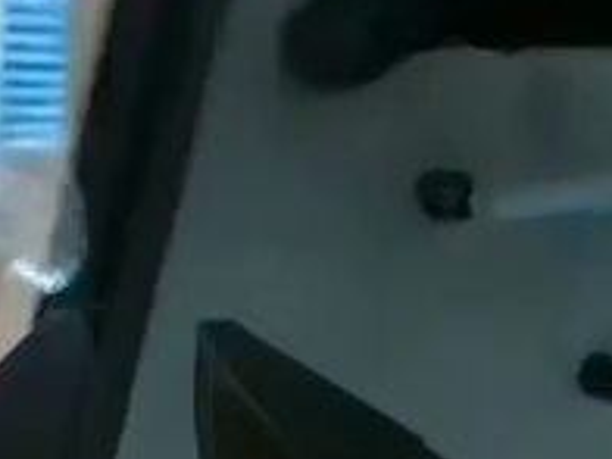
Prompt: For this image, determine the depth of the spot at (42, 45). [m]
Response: 0.144 metres.

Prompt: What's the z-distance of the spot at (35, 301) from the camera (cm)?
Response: 16.2 centimetres.

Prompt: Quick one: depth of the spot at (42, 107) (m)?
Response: 0.146 metres.

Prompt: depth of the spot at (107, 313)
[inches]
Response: 6.6 inches.

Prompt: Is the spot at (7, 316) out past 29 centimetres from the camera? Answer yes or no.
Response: No.

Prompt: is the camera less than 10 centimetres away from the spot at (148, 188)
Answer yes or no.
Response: No.

